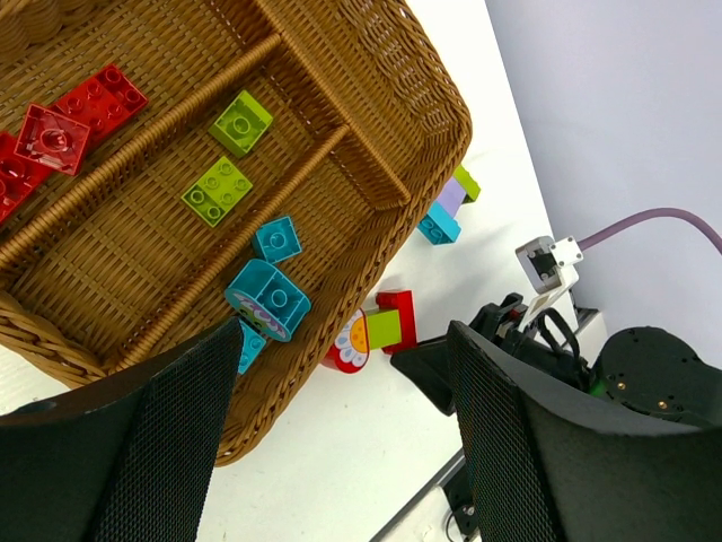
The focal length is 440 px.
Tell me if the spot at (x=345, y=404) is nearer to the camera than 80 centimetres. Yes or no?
yes
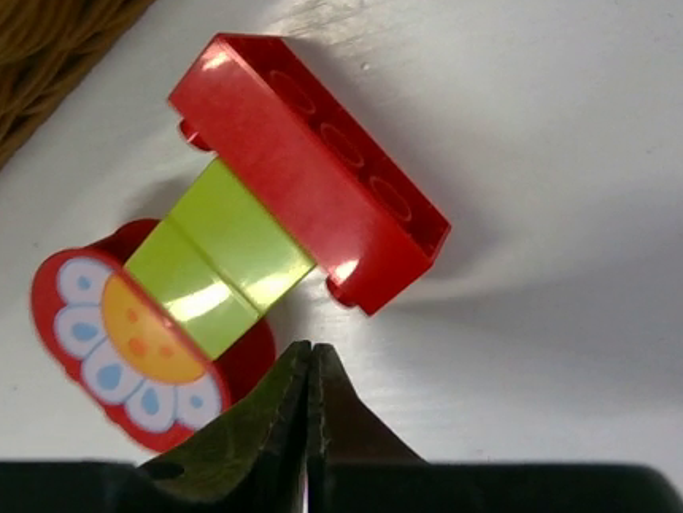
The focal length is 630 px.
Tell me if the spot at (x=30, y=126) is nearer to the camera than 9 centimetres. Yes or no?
no
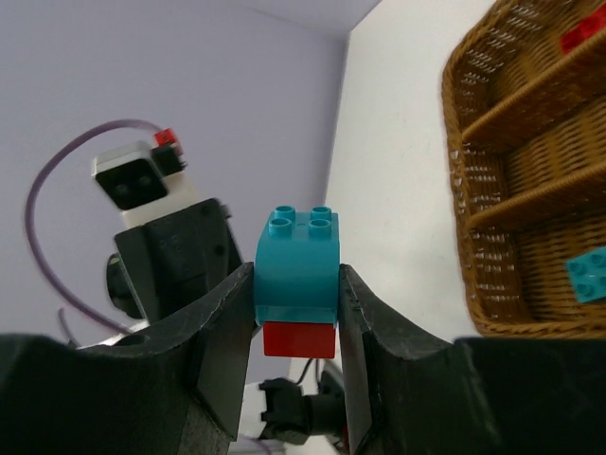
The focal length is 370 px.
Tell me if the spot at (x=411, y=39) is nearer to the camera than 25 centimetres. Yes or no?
no
